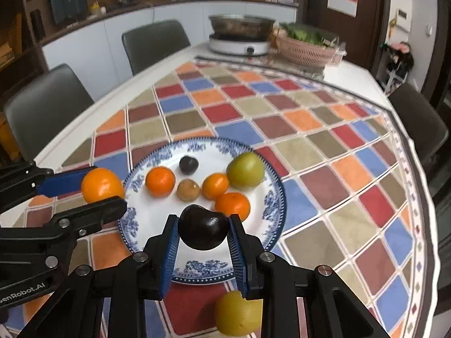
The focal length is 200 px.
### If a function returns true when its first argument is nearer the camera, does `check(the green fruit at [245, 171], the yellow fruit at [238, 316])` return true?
no

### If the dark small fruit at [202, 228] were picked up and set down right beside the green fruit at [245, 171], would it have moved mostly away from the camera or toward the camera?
away from the camera

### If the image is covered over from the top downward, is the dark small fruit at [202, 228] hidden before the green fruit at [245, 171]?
no

